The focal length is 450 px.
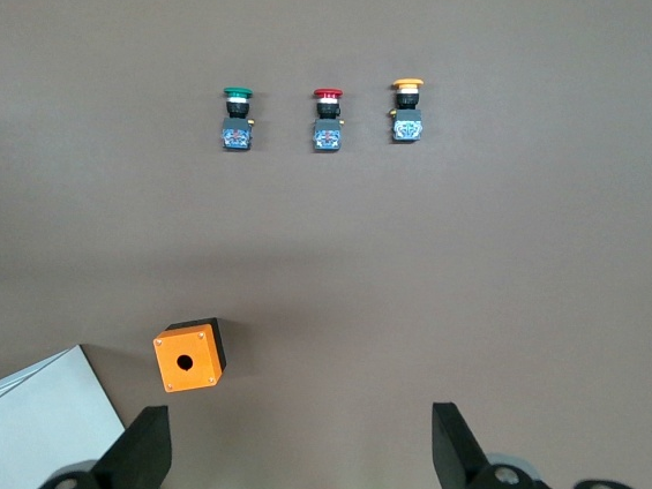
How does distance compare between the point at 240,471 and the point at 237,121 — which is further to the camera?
the point at 240,471

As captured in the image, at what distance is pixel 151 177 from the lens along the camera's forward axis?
62.6 cm

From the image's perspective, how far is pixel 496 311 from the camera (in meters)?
0.647

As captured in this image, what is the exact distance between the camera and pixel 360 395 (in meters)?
0.670

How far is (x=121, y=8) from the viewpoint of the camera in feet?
1.945

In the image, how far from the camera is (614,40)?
58.7cm

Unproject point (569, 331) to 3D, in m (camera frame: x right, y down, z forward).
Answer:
(0.359, 0.129, 0.649)

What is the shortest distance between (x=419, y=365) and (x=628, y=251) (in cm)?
34.0

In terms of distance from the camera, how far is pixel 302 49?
0.597 m

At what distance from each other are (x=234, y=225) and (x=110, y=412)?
0.340 meters

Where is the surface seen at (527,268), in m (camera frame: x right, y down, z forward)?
(0.290, 0.034, 0.636)

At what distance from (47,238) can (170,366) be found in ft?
0.854

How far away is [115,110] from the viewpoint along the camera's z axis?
0.613 m

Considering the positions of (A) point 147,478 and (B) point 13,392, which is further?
(B) point 13,392

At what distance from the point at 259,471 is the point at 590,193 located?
0.644m

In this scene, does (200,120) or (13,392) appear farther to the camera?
(200,120)

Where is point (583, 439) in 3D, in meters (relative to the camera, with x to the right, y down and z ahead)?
(0.397, 0.302, 0.675)

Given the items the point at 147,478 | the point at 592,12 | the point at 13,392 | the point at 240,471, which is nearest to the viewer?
the point at 147,478

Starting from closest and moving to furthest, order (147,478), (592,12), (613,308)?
(147,478)
(592,12)
(613,308)

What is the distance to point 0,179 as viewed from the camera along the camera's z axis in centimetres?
62.9

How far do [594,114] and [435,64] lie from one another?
229 mm

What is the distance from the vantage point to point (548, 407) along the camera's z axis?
66.8cm

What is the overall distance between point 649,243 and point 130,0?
31.06 inches
